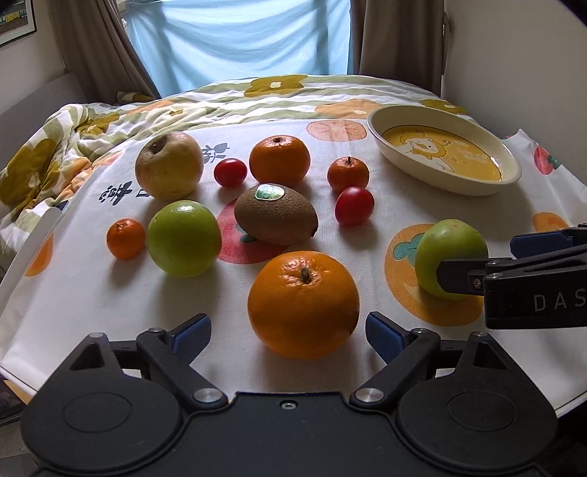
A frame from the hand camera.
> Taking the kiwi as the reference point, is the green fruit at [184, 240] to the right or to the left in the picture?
left
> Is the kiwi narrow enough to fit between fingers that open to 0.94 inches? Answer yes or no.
no
